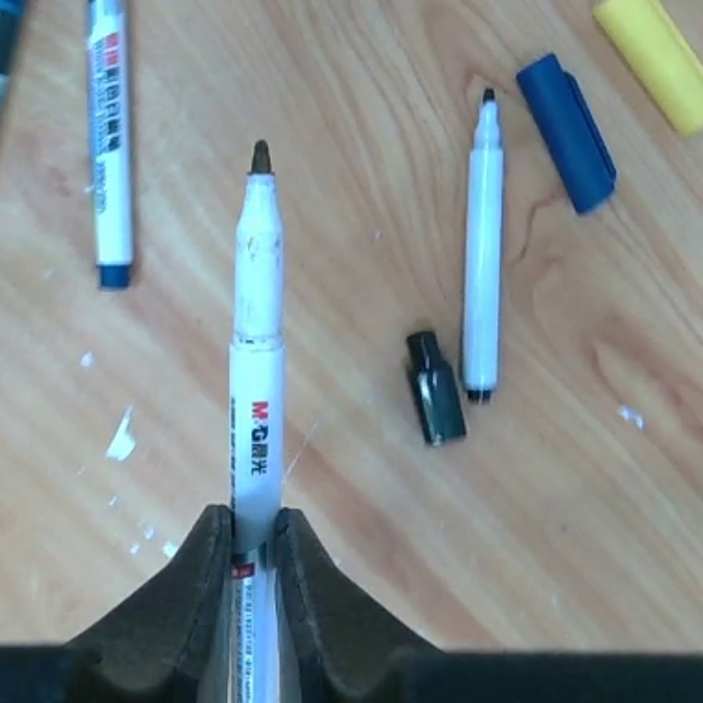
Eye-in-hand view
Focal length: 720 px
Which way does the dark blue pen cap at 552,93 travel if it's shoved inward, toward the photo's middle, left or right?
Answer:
left
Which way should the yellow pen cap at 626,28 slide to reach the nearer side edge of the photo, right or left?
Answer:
right
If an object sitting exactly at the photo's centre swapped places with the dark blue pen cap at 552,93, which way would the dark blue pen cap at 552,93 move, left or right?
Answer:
left
